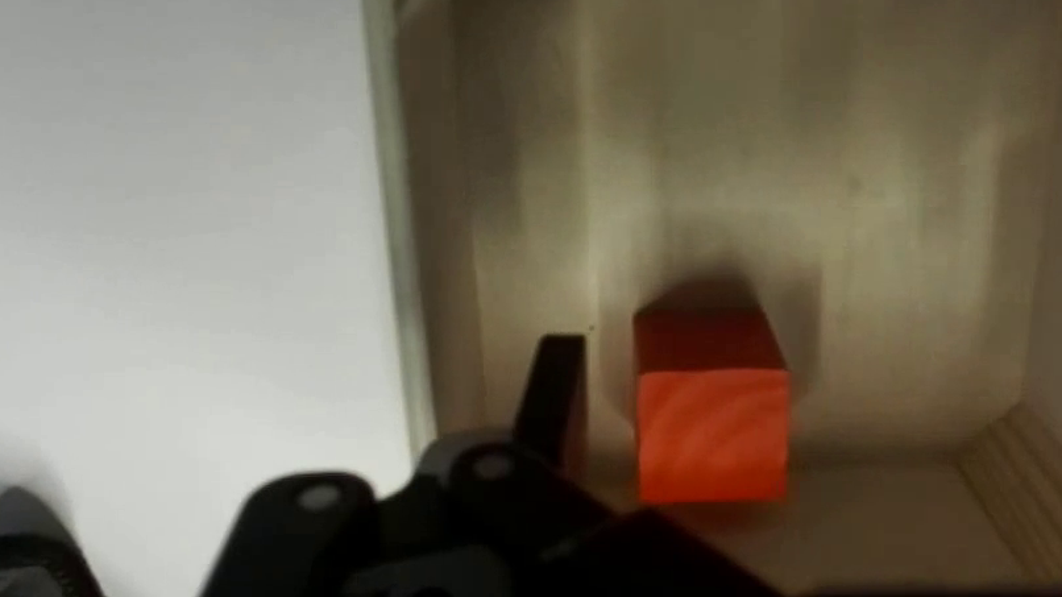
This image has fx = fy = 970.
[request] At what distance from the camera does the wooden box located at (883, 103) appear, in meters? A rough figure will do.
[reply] Somewhere near 0.20 m.
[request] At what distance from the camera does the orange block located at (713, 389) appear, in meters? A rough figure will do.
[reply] Somewhere near 0.19 m.
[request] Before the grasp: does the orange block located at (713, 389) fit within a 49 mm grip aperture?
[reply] yes
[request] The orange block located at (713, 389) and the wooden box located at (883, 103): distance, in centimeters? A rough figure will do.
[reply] It's about 7 cm.
